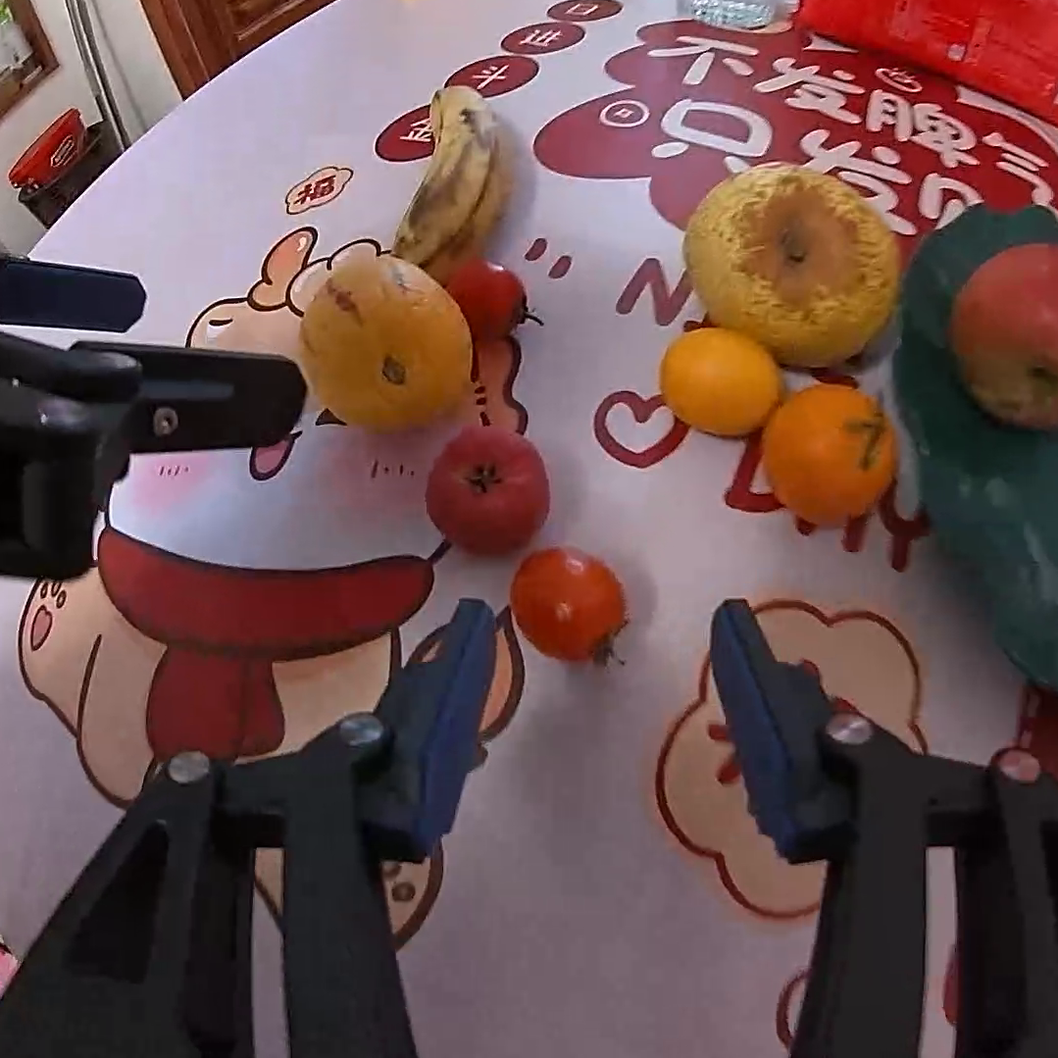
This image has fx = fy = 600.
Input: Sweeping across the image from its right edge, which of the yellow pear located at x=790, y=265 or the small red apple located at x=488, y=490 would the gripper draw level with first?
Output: the yellow pear
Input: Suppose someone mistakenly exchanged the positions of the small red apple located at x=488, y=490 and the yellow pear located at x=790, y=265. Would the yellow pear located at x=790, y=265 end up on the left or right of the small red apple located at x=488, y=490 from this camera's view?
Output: left
